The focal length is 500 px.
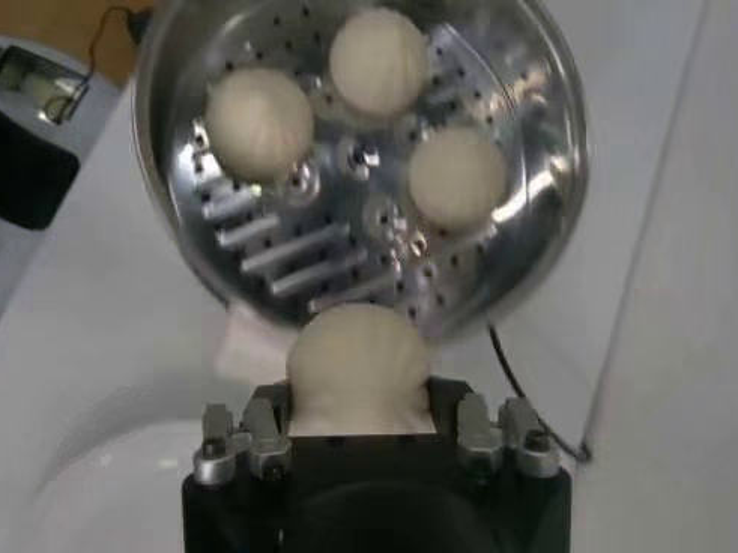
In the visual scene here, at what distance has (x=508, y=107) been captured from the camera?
40.6 cm

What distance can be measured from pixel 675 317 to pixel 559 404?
0.147 metres

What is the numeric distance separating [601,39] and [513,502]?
665 millimetres

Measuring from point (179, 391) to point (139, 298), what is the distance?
0.325 ft

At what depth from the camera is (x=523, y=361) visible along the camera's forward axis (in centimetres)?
54.3

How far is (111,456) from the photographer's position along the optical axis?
424 millimetres

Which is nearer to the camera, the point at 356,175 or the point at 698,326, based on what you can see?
the point at 356,175

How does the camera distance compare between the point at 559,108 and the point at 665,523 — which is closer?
the point at 559,108

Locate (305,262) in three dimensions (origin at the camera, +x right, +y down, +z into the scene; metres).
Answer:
(-0.047, -0.010, 0.364)

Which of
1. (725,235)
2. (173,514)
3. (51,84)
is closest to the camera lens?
(173,514)

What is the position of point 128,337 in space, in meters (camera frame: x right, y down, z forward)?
(-0.232, 0.059, 0.467)

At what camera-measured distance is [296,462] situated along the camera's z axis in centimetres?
15.1

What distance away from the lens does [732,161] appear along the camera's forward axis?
543 millimetres

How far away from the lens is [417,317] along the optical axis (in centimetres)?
36.9

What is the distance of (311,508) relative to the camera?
0.424 feet

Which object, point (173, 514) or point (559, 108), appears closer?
point (559, 108)

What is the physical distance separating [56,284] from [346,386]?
14.85 inches

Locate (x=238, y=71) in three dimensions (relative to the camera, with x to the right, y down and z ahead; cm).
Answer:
(-9.1, -14.2, 34.0)

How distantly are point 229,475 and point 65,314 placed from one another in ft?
1.319

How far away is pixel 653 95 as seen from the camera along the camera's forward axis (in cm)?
63.8

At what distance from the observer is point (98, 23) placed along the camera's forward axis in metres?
1.266

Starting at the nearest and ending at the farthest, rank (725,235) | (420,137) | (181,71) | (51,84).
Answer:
(181,71)
(420,137)
(725,235)
(51,84)

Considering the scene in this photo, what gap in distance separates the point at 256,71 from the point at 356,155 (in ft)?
0.310
